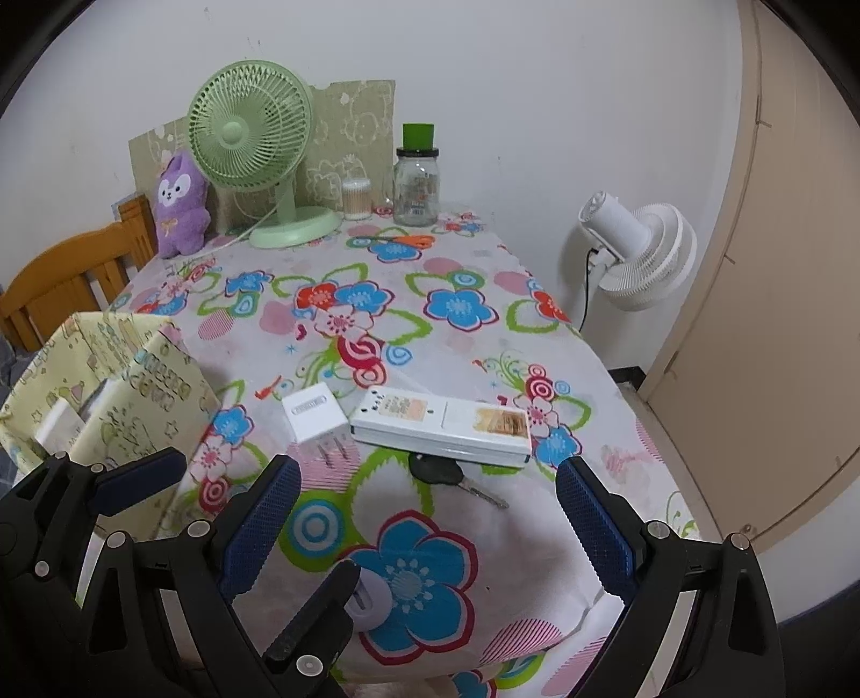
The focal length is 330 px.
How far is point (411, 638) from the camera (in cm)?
13.7
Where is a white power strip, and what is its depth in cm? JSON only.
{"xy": [441, 427], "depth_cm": 21.4}
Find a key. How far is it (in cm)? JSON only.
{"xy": [438, 473], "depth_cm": 21.4}
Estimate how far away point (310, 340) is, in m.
0.311
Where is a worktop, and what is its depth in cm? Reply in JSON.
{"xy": [463, 344], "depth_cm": 31.5}
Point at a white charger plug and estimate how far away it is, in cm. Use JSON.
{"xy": [315, 414], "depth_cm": 21.9}
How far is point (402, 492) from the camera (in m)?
0.206
